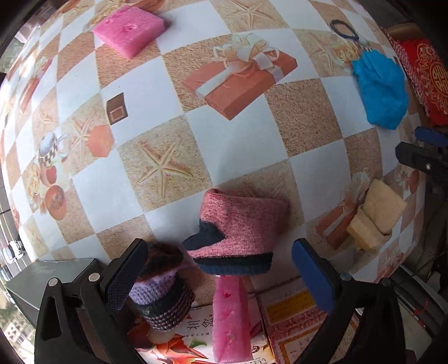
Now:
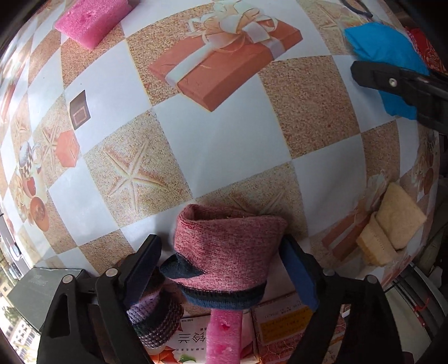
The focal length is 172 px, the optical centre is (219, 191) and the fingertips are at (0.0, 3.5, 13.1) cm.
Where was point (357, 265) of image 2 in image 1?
[351, 255]
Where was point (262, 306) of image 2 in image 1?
[267, 292]
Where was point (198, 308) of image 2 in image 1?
[207, 295]
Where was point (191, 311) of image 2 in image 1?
[200, 299]
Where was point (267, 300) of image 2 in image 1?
[271, 286]
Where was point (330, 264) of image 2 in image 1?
[325, 251]
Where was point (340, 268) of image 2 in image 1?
[336, 258]
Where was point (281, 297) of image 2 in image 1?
[284, 283]
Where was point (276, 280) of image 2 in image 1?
[279, 263]
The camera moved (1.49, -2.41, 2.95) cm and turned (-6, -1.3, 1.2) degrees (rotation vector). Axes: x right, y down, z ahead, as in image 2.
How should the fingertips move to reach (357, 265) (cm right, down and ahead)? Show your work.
In image 1: (351, 255)
Lens distortion: too large to triangulate
Depth by eye ~ 14.3 cm
Right of the camera ~ 16.6 cm
Down from the camera ~ 8.9 cm
From the fingertips = (right, down, depth) - fingertips = (16.6, 8.9, 14.3) - (0.0, 3.5, 13.1) = (16.6, 5.4, 1.2) cm
Is that point where the fingertips would close? no
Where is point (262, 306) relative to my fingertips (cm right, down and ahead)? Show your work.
In image 1: (267, 292)
Lens distortion: too large to triangulate
Depth by eye ~ 13.8 cm
Right of the camera ~ 4.2 cm
Down from the camera ~ 11.4 cm
From the fingertips = (right, down, depth) - fingertips = (4.2, 11.4, 13.8) - (0.0, 3.5, 13.1) = (4.2, 7.9, 0.7) cm
Is that point where the fingertips would close? no
